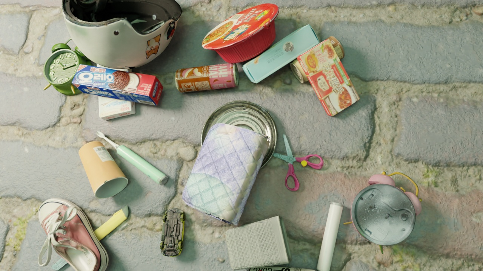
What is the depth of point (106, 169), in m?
0.77
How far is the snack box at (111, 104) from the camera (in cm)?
88.4
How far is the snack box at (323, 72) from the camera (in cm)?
76.2
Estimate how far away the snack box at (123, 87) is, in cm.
83.6
